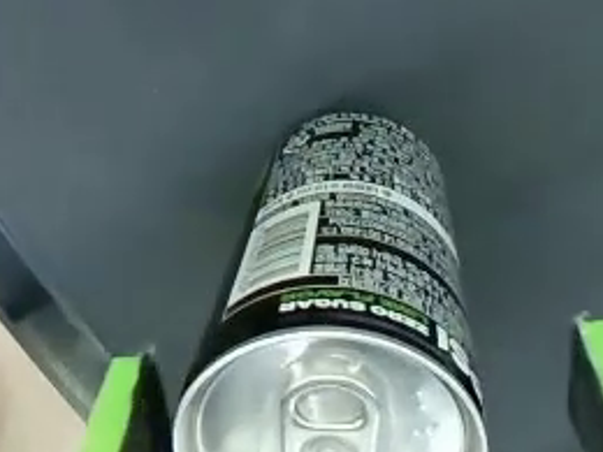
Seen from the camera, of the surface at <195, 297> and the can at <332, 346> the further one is the surface at <195, 297>.
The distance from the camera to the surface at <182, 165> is 0.24 meters.
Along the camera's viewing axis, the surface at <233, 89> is 0.23 meters out.
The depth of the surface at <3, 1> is 0.22 meters.
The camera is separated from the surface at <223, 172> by 0.24 meters.
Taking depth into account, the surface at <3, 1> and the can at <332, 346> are 0.15 meters apart.
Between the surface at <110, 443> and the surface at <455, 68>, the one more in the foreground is the surface at <110, 443>.
